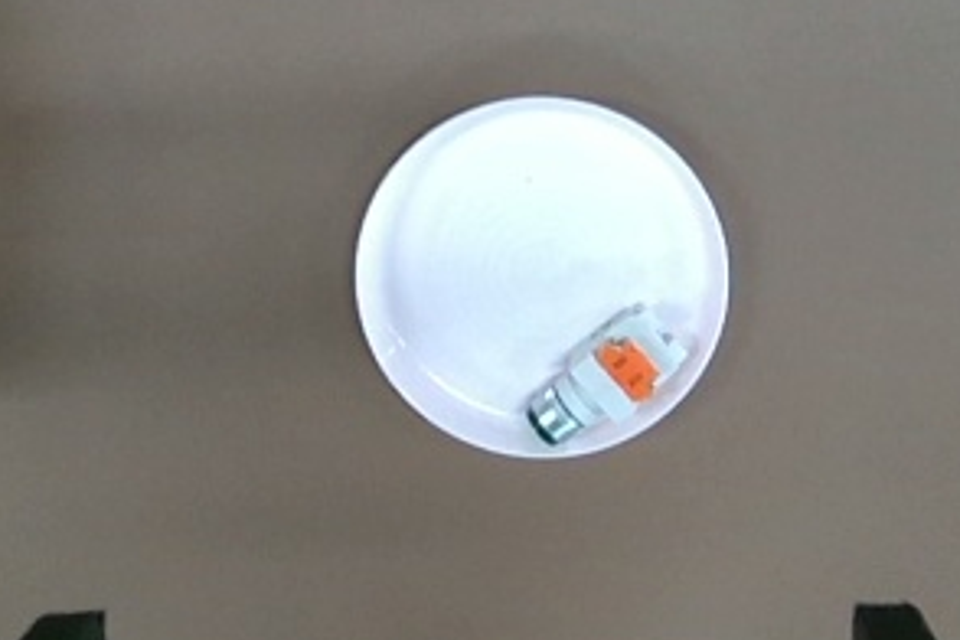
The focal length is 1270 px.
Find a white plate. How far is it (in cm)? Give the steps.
Position in the image: (540, 217)
Edge pixels: (357, 277), (726, 277)
Size in the image = 726 - 357 = 369 px
Actual size ≈ 18.3 cm
Distance = focal length · actual size / size in the image = 1270 · 18.3 / 369 = 63.0 cm
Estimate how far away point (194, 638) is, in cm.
68.2
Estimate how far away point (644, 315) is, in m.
0.635
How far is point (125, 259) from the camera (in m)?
0.645
